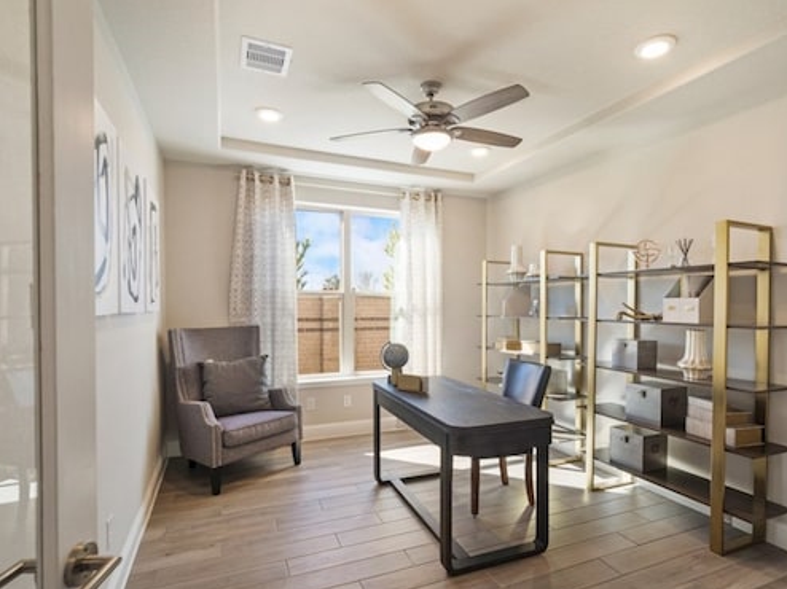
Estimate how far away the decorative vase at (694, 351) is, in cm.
261.3
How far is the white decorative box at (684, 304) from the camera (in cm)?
256.2
